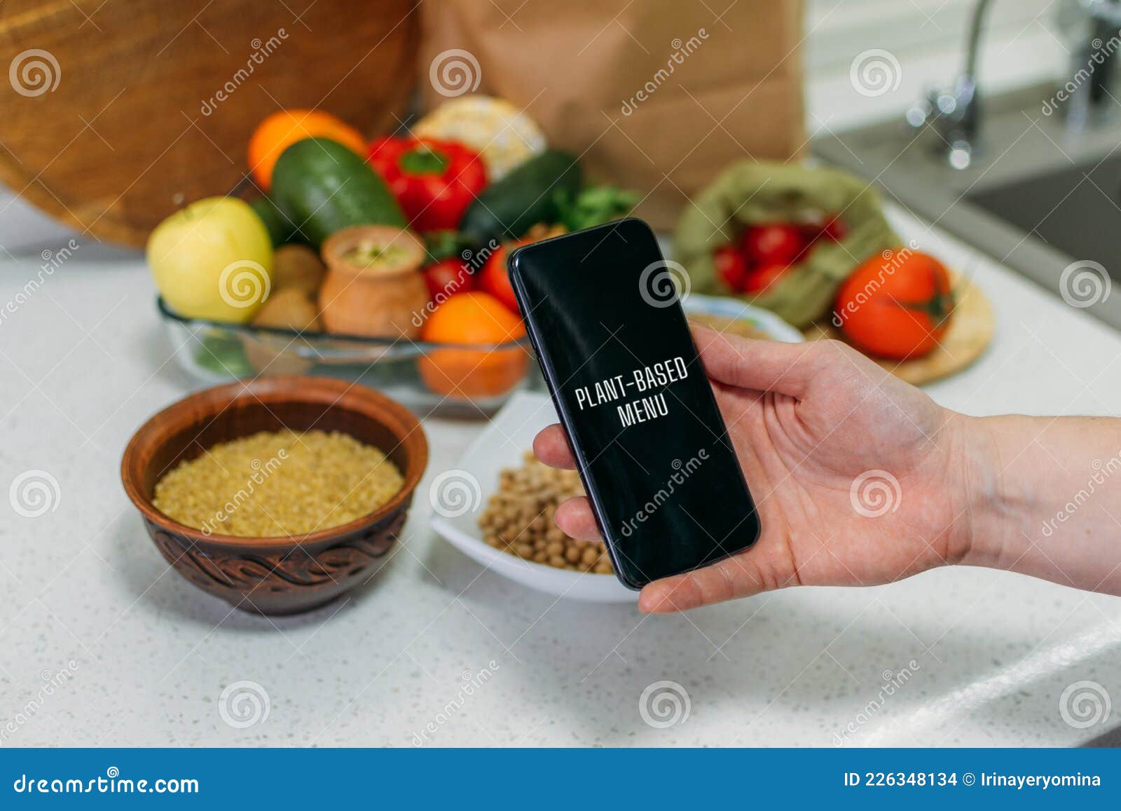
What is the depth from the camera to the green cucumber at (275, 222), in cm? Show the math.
Edges: (261, 196), (287, 243)
Real span across the line of sight ≈ 5.1 cm
Span in the image = √((287 − 261)² + (243 − 196)²) = 54 px
Focal length ≈ 1020 px
Distance = focal length × real span ÷ span in the image = 1020 × 5.1 ÷ 54 = 96.3 cm
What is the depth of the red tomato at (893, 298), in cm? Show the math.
Edges: (833, 305), (953, 305)
Real span across the line of sight ≈ 11.0 cm
Span in the image = 953 − 833 = 120 px
Distance = focal length × real span ÷ span in the image = 1020 × 11.0 ÷ 120 = 93.5 cm
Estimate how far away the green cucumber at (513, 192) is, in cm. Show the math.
Edges: (461, 235), (581, 167)
Real span across the line of sight ≈ 13.7 cm
Span in the image = √((581 − 461)² + (235 − 167)²) = 138 px
Distance = focal length × real span ÷ span in the image = 1020 × 13.7 ÷ 138 = 101.3 cm
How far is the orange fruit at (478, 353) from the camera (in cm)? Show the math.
Edges: (418, 361), (528, 361)
Real span across the line of sight ≈ 9.3 cm
Span in the image = 528 − 418 = 110 px
Distance = focal length × real span ÷ span in the image = 1020 × 9.3 ÷ 110 = 86.2 cm
